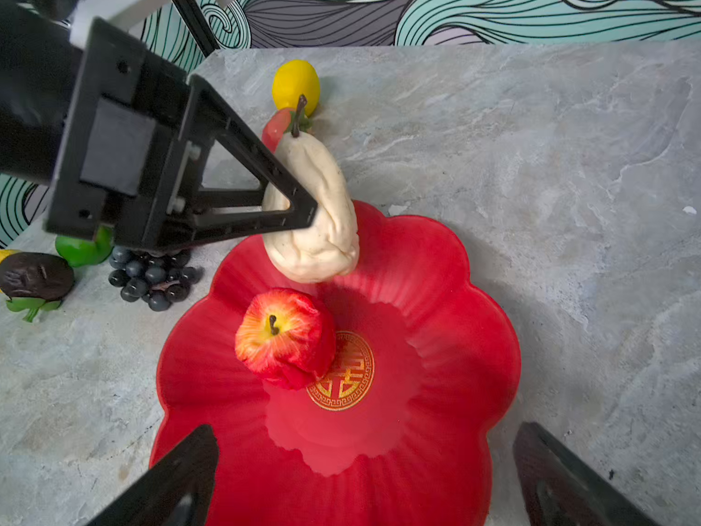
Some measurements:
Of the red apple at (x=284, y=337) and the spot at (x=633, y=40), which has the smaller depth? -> The red apple at (x=284, y=337)
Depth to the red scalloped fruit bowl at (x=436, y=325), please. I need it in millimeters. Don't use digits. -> Two hundred forty millimetres
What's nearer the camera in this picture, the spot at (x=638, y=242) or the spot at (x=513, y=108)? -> The spot at (x=638, y=242)
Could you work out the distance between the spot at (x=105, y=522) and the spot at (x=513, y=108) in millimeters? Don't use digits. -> Four hundred sixty-nine millimetres
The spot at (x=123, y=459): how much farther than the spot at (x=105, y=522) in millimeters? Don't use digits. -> Two hundred one millimetres
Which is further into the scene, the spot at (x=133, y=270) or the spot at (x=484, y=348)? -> The spot at (x=133, y=270)
